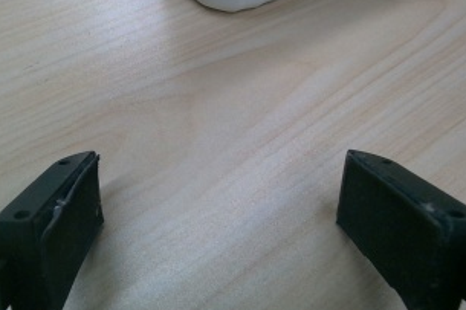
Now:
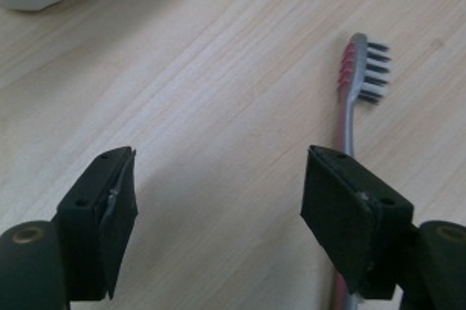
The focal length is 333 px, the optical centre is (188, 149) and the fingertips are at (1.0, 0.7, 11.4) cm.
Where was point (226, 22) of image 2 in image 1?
[422, 43]
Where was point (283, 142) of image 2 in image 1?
out of view
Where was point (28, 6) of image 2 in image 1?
[227, 7]
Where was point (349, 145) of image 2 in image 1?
out of view
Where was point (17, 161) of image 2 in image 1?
[201, 136]
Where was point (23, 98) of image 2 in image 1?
[211, 80]
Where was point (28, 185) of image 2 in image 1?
[210, 162]
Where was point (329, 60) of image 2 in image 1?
out of view
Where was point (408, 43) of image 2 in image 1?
out of view
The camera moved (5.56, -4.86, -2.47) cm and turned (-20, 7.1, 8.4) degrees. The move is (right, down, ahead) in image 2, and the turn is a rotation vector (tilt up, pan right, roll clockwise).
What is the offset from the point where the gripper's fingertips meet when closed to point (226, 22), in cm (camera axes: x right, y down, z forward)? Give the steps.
Match in image 1: (422, 43)
Lens distortion: small
With the camera's turn undone = (422, 43) rotated by (20, -7.1, -8.4) degrees = (377, -129)
Disparity in x = 377 − 226 = 151 px
Pixels from centre = 377 − 188 = 189 px
Depth = (focal length × move right − pixels from centre × move ahead) ÷ disparity = (333 × 5.56 − 189 × (-2.47)) ÷ 151 = (1851.48 − (-466.83)) ÷ 151 = 2318.31 ÷ 151 = 15.4 cm
Right of the camera = (x − centre x) × depth ÷ focal length = (226 − 188) × 15.4 ÷ 333 = 1.8 cm
Down from the camera = (y − centre y) × depth ÷ focal length = (22 − 149) × 15.4 ÷ 333 = -5.9 cm
From the fingertips = (right, down, depth) − fingertips = (1.8, -5.9, 15.4) − (1.0, 0.7, 11.4) = (0.8, -6.6, 4.0) cm
If I closed now, would that point be between the fingertips? no
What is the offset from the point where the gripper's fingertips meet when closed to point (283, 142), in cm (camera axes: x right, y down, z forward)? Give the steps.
Match in image 1: out of view, so can't triangulate
Depth ≈ 14.4 cm
Right of the camera = (x − centre x) × depth ÷ focal length = (283 − 188) × 14.4 ÷ 333 = 4.1 cm
Down from the camera = (y − centre y) × depth ÷ focal length = (142 − 149) × 14.4 ÷ 333 = -0.3 cm
From the fingertips = (right, down, depth) − fingertips = (4.1, -0.3, 14.4) − (1.0, 0.7, 11.4) = (3.1, -1.0, 3.0) cm
If I closed now, would that point be between the fingertips? no
